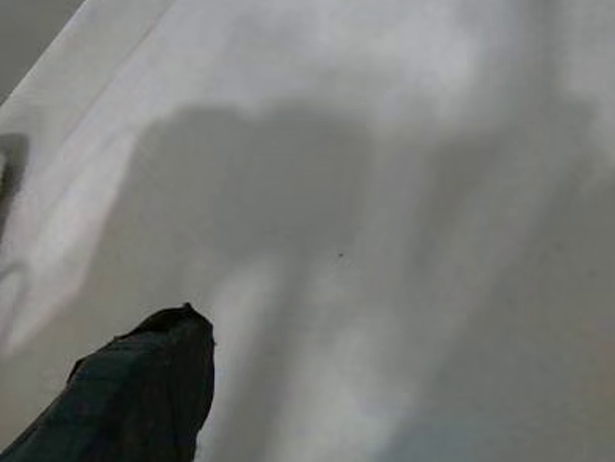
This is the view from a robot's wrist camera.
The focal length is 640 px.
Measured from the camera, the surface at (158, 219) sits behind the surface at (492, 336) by twelve centimetres.
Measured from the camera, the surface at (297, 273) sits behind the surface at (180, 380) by thirty-three centimetres.
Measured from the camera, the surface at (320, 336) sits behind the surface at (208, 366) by thirty centimetres.
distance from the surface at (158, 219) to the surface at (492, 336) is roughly twenty-five centimetres
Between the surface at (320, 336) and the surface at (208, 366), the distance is thirty centimetres.
